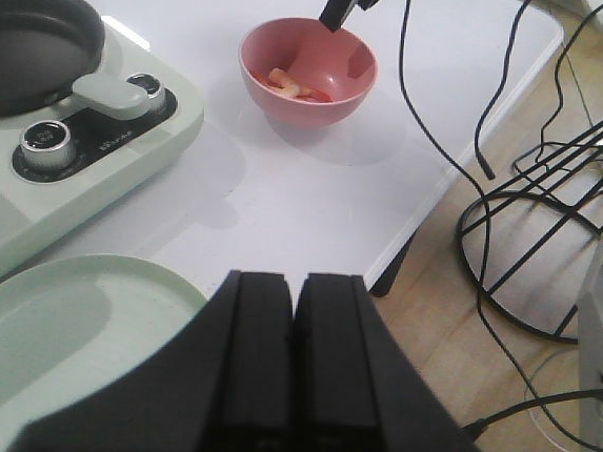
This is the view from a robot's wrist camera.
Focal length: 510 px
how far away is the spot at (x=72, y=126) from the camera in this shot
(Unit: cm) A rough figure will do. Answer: 39 centimetres
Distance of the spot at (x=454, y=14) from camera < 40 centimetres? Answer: no
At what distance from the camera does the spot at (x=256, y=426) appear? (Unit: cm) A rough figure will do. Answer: 7 centimetres
